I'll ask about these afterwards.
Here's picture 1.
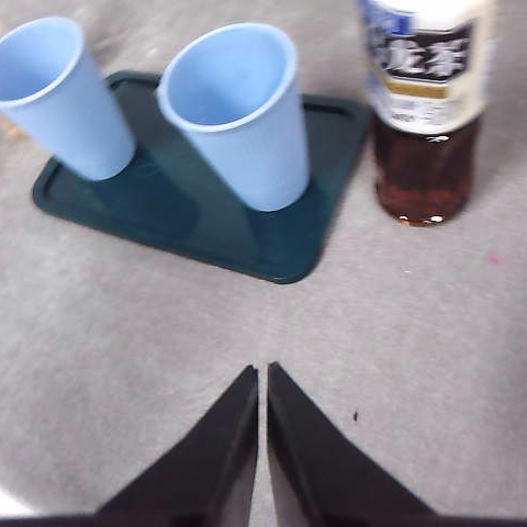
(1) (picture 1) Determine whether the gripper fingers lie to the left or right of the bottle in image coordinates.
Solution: left
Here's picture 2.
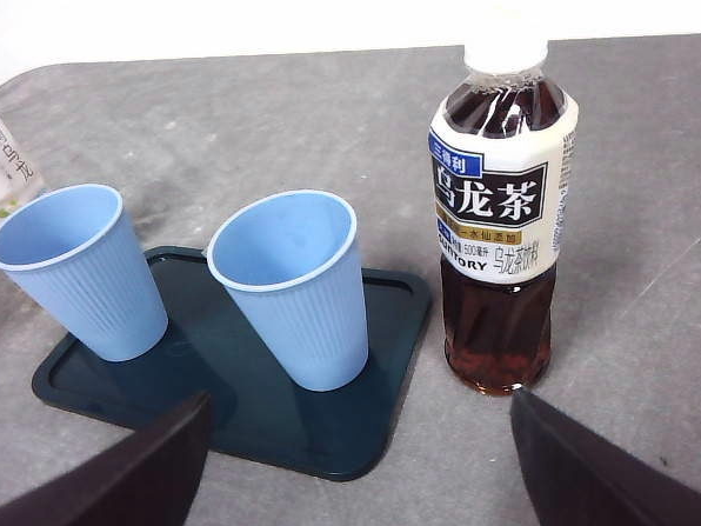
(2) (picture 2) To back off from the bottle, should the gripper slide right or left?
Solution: left
